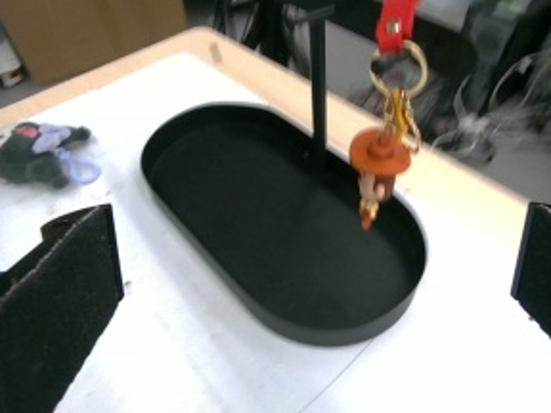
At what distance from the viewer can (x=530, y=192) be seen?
3.992 feet

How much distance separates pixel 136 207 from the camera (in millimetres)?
397

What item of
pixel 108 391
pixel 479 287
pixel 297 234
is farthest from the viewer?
pixel 297 234

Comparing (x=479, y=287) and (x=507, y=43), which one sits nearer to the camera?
(x=479, y=287)

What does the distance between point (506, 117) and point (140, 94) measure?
1339 mm

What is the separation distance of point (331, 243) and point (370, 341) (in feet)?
0.287

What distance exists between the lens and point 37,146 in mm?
397

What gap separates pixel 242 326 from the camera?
1.016 ft

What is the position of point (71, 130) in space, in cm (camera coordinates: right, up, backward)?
(-22.2, 8.3, -44.9)

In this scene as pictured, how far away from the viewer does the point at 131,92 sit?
535 millimetres

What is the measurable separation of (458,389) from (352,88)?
1500 mm

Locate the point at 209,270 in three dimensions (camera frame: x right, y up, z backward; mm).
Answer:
(-55, -53, -344)

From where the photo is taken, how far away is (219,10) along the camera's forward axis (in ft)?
3.950

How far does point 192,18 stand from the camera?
2.063 meters

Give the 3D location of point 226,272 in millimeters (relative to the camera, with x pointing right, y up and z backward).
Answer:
(-36, -49, -308)

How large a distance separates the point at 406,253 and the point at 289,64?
4.124ft

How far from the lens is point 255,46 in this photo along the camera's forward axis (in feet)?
4.578

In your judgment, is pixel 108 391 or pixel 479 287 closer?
pixel 108 391

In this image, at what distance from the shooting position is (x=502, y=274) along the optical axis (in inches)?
12.86

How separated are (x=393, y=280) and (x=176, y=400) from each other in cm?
18.0

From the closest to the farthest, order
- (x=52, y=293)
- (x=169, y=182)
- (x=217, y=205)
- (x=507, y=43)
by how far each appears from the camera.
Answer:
1. (x=52, y=293)
2. (x=217, y=205)
3. (x=169, y=182)
4. (x=507, y=43)

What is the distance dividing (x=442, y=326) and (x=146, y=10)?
1898 millimetres

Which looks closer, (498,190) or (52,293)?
(52,293)
